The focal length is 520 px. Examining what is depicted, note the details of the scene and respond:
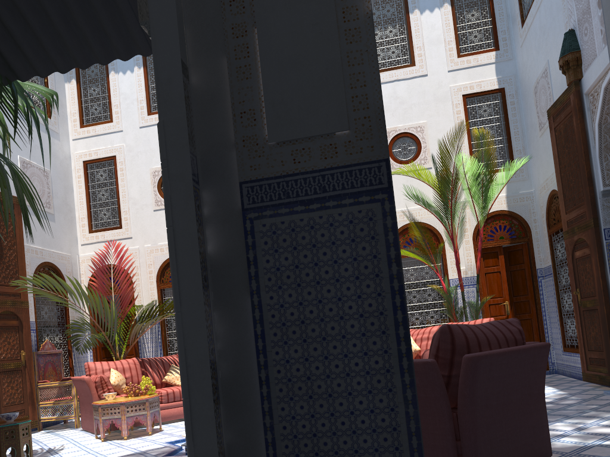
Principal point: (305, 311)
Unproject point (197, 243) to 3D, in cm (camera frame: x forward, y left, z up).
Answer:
(138, 28, 18)

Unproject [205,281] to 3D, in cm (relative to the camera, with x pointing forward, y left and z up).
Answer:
(164, 31, 9)

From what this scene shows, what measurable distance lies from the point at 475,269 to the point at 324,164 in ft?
15.6

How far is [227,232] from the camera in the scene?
66.1 inches

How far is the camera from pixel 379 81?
1600 millimetres

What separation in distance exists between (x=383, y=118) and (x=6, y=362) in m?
5.00

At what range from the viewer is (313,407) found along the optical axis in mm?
1596

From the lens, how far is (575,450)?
2.57 metres

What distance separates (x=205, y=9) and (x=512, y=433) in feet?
6.61

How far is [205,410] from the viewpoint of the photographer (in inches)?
53.4

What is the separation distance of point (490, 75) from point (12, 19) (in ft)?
17.2

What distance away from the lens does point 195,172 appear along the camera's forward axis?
167 centimetres

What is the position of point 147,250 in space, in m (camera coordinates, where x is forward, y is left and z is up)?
(6.68, 2.02, 0.77)

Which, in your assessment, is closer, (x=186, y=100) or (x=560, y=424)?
(x=186, y=100)

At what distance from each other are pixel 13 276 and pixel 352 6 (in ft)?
16.5

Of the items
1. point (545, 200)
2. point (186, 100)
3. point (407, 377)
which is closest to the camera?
point (407, 377)

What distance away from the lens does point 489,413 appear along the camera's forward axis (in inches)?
85.2

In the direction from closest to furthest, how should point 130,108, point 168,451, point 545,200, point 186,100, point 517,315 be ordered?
point 186,100 → point 168,451 → point 545,200 → point 517,315 → point 130,108

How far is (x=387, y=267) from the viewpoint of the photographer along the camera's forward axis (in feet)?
5.17

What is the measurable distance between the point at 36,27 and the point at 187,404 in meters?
2.09

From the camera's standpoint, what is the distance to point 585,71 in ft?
13.6

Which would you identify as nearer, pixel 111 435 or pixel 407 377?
pixel 407 377

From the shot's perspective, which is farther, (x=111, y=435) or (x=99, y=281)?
(x=99, y=281)
